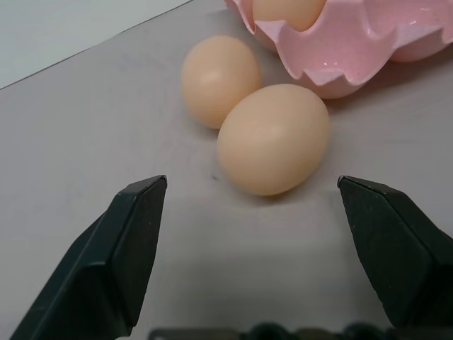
Does the egg at (x=272, y=142) fit in 3 cm of space side to side? Yes or no? Answer: no
